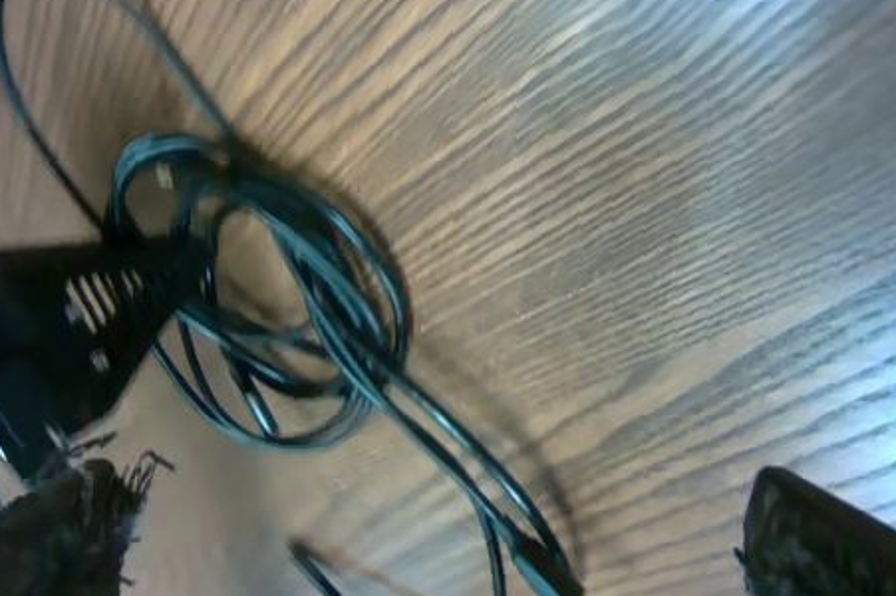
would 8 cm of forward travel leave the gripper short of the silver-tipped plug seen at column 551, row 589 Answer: yes
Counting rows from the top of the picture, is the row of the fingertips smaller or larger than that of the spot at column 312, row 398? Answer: larger
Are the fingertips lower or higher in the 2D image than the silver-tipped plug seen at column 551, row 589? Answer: higher
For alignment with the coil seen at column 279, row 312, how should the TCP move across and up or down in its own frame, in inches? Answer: 3 in left and 3 in down
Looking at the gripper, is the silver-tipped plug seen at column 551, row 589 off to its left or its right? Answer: right
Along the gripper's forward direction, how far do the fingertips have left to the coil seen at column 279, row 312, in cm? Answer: roughly 18 cm
